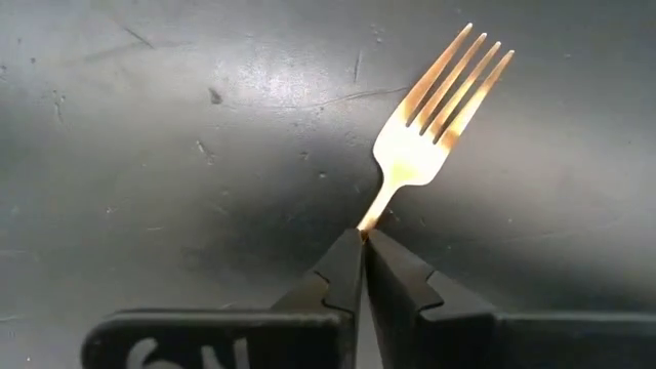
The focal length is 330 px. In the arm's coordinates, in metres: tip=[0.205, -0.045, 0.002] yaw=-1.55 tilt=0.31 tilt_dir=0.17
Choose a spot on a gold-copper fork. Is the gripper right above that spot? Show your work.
Gold-copper fork: pixel (411, 154)
Going straight down, the gripper lands at: (363, 234)
Error right in the picture ~ 0.017 m
Error up in the picture ~ 0.030 m
Picture right, in the arm's axes = (cos(yaw), sin(yaw)) = (cos(-1.55), sin(-1.55)) = (0.021, -1.000)
Picture up, in the arm's axes = (-sin(yaw), cos(yaw)) = (1.000, 0.021)
Move = error right * picture right + error up * picture up = 0.017 * (0.021, -1.000) + 0.030 * (1.000, 0.021) = (0.030, -0.016) m
New position = tip + move = (0.205, -0.045) + (0.030, -0.016) = (0.235, -0.061) m
Length of the move = sqrt(0.030**2 + (-0.016)**2) = 0.034 m
Lined up (within 0.02 m)? 0.034 >= 0.02, so no
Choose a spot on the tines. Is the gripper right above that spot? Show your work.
Tines: pixel (457, 71)
Going straight down, the gripper lands at: (363, 234)
Error right in the picture ~ 0.032 m
Error up in the picture ~ 0.059 m
Picture right, in the arm's axes = (cos(yaw), sin(yaw)) = (cos(-1.55), sin(-1.55)) = (0.021, -1.000)
Picture up, in the arm's axes = (-sin(yaw), cos(yaw)) = (1.000, 0.021)
Move = error right * picture right + error up * picture up = 0.032 * (0.021, -1.000) + 0.059 * (1.000, 0.021) = (0.060, -0.031) m
New position = tip + move = (0.205, -0.045) + (0.060, -0.031) = (0.265, -0.076) m
Length of the move = sqrt(0.060**2 + (-0.031)**2) = 0.068 m
Lined up (within 0.02 m)? 0.068 >= 0.02, so no
